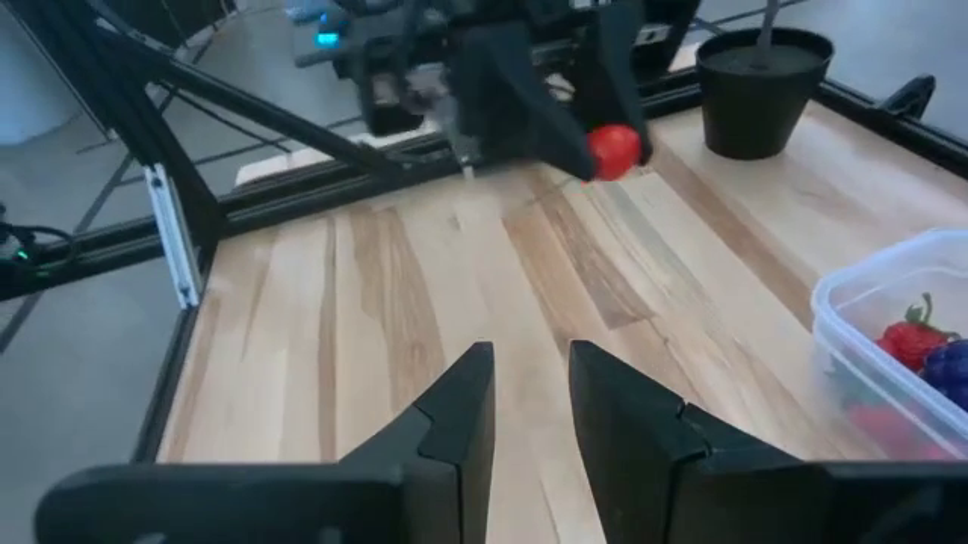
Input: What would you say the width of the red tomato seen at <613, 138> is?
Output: 2.2cm
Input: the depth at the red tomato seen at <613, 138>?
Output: 21.5cm
